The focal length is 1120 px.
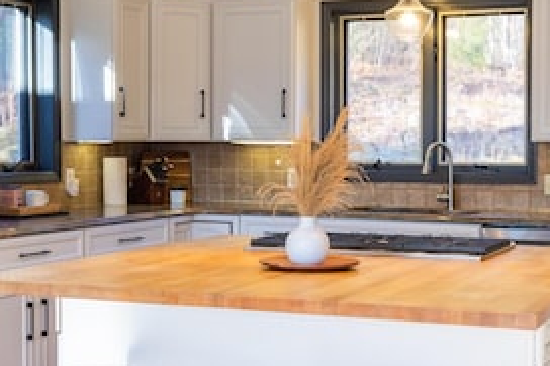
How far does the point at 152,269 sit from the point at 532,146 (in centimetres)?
321

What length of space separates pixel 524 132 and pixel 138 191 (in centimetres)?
221

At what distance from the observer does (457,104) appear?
620 centimetres

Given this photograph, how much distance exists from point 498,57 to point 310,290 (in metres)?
3.51

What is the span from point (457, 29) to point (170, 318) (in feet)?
11.3

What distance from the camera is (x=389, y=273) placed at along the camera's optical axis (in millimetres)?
3302

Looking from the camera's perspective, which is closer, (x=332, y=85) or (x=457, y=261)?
(x=457, y=261)

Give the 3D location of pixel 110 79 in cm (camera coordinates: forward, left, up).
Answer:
(594, 88, 55)

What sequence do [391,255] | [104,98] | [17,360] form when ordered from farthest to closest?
[104,98] > [17,360] > [391,255]

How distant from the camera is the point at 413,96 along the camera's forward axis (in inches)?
249

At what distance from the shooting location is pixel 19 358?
477 centimetres

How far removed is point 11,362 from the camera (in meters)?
4.71

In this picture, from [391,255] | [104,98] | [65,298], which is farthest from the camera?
[104,98]

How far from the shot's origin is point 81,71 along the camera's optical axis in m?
5.97

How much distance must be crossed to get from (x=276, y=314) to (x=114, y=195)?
123 inches

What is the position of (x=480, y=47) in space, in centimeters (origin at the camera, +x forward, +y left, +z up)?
(616, -112, 74)

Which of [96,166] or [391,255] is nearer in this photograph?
[391,255]

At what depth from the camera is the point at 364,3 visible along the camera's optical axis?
6346 millimetres

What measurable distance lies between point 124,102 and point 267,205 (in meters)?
1.02

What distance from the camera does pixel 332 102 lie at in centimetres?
647

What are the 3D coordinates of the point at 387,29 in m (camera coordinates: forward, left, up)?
(6.37, -0.64, 0.87)

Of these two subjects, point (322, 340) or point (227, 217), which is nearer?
point (322, 340)

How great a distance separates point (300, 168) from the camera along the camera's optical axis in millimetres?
3349
